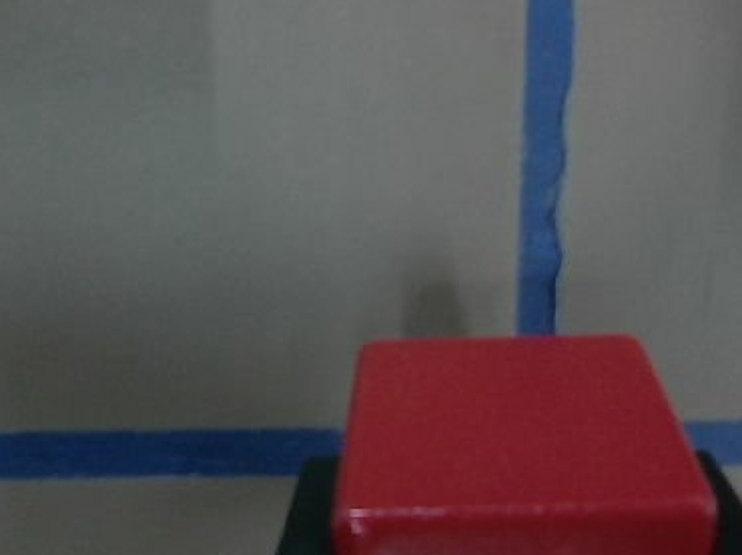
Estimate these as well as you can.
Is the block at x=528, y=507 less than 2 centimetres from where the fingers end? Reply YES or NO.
NO

